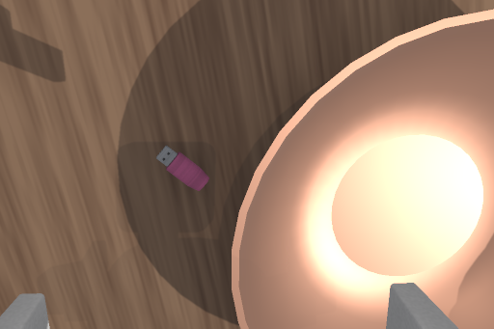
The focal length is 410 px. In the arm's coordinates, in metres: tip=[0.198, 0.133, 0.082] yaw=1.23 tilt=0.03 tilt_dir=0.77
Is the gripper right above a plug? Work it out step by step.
Plug: pixel (183, 168)
Where the gripper would land: (209, 162)
Offset right in the image: about -0.013 m
Offset up in the image: about 0.001 m
Image right, in the arm's axes = (cos(yaw), sin(yaw)) = (cos(1.23), sin(1.23)) = (0.334, 0.942)
Image up, in the arm's axes = (-sin(yaw), cos(yaw)) = (-0.942, 0.334)
Move = offset right * image right + offset up * image up = -0.013 * (0.334, 0.942) + 0.001 * (-0.942, 0.334) = (-0.005, -0.012) m
Target = tip + move = (0.198, 0.133) + (-0.005, -0.012) = (0.193, 0.121) m
Length of the move = sqrt((-0.005)^2 + (-0.012)^2) = 0.013 m
Lined up (within 0.02 m)? 0.013 < 0.02, so yes
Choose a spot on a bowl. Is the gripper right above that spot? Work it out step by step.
Bowl: pixel (397, 187)
Where the gripper would land: (209, 162)
Offset right in the image: about 0.093 m
Offset up in the image: about -0.015 m
Image right, in the arm's axes = (cos(yaw), sin(yaw)) = (cos(1.23), sin(1.23)) = (0.334, 0.942)
Image up, in the arm's axes = (-sin(yaw), cos(yaw)) = (-0.942, 0.334)
Move = offset right * image right + offset up * image up = 0.093 * (0.334, 0.942) + (-0.015) * (-0.942, 0.334) = (0.045, 0.083) m
Target = tip + move = (0.198, 0.133) + (0.045, 0.083) = (0.243, 0.216) m
Length of the move = sqrt(0.045^2 + 0.083^2) = 0.094 m
Lined up (within 0.02 m)? 0.094 >= 0.02, so no
